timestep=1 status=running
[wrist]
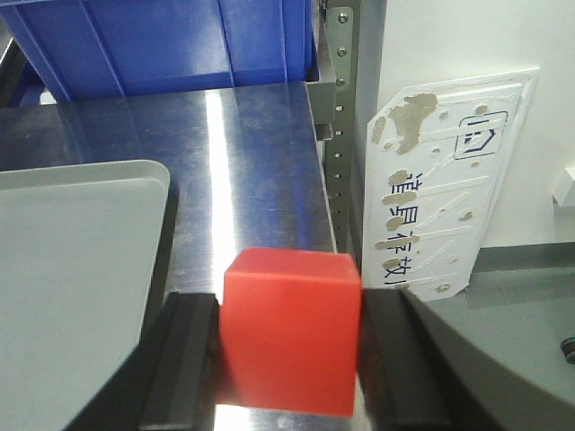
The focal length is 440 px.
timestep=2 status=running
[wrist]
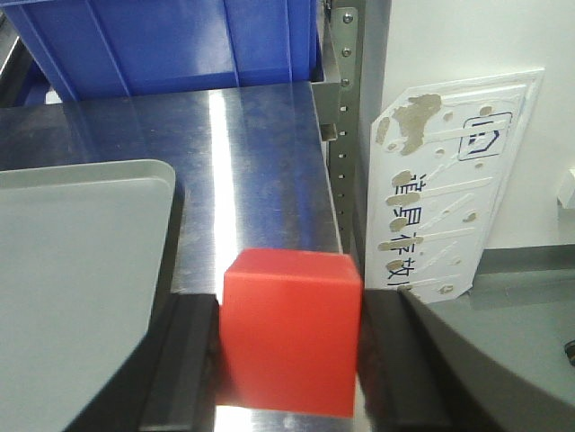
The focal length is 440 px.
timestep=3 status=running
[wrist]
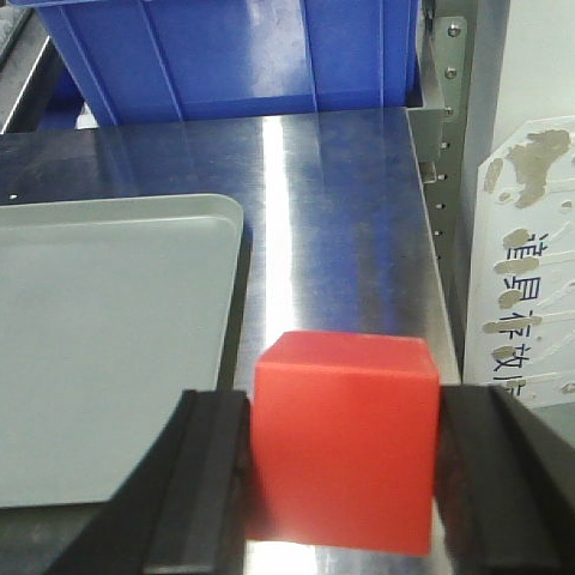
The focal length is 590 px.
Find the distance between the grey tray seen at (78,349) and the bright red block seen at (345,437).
313 mm
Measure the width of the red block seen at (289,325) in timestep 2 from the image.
31 mm
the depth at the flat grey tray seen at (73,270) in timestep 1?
341 mm
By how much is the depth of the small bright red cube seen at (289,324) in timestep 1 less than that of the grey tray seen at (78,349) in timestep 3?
270 mm
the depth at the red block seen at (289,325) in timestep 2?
101 mm
